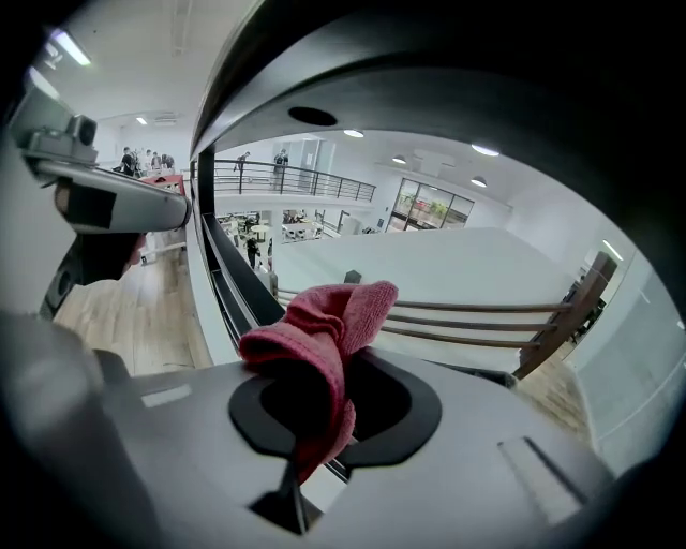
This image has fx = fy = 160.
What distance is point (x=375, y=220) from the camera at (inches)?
about 295.3 inches
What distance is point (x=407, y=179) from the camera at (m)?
about 6.244 meters
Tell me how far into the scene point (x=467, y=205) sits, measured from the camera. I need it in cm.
about 497.0 centimeters
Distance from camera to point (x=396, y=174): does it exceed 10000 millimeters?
no
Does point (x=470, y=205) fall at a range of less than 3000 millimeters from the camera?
no
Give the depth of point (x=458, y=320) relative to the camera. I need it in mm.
about 1181 millimeters
